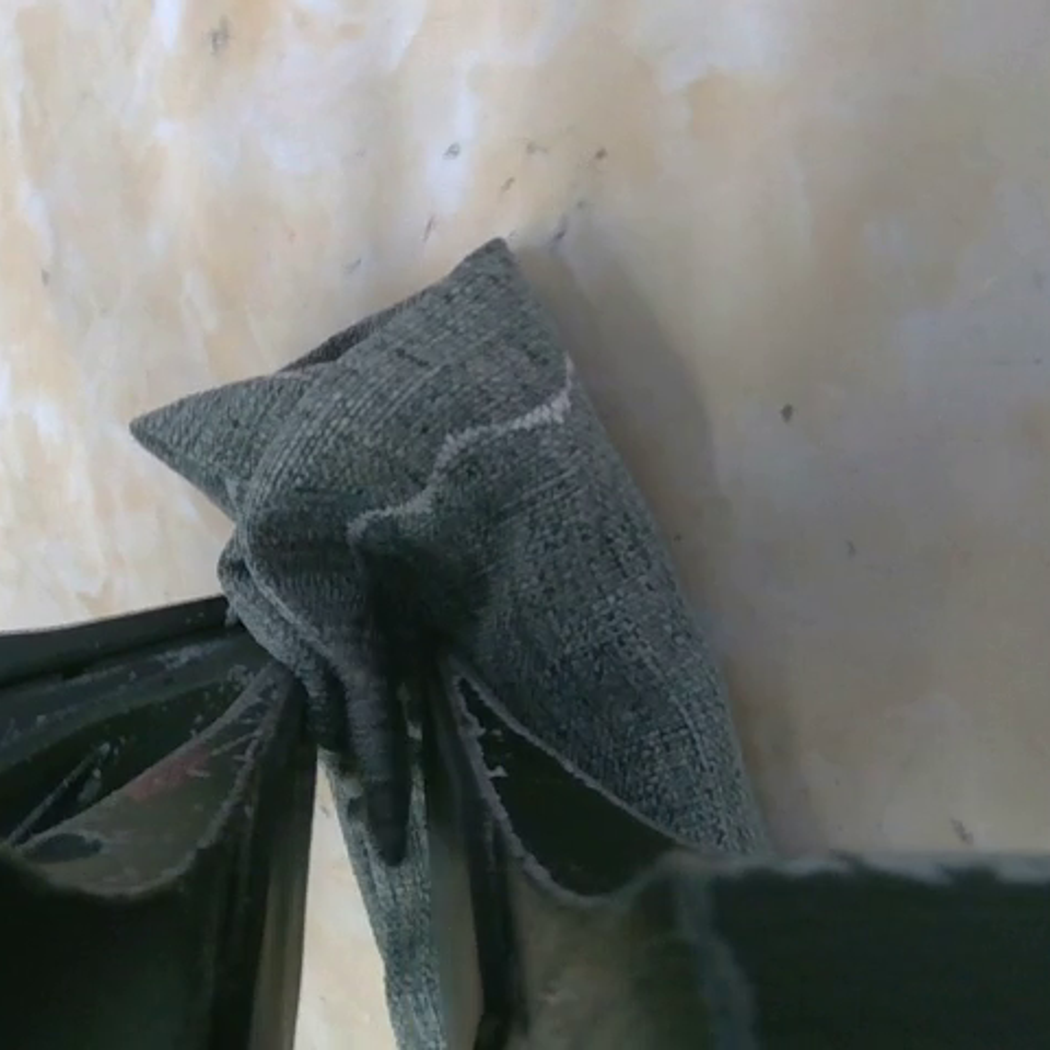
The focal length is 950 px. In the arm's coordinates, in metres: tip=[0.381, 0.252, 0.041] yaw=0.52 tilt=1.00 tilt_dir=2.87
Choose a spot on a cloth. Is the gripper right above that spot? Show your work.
Cloth: at (405, 464)
Where the gripper would land: (474, 629)
Error right in the picture ≈ 0.016 m (as if seen from straight overhead; perspective puts the point's pixel left of the landing spot)
Error up in the picture ≈ 0.034 m
Picture right, in the arm's axes = (cos(yaw), sin(yaw)) = (cos(0.52), sin(0.52)) = (0.868, 0.497)
Picture up, in the arm's axes = (-sin(yaw), cos(yaw)) = (-0.497, 0.868)
Move = error right * picture right + error up * picture up = 0.016 * (0.868, 0.497) + 0.034 * (-0.497, 0.868) = (-0.003, 0.037) m
Target = tip + move = (0.381, 0.252) + (-0.003, 0.037) = (0.378, 0.289) m
Distance to move = sqrt((-0.003)^2 + 0.037^2) = 0.037 m
Lined up (within 0.02 m)? 0.037 >= 0.02, so no
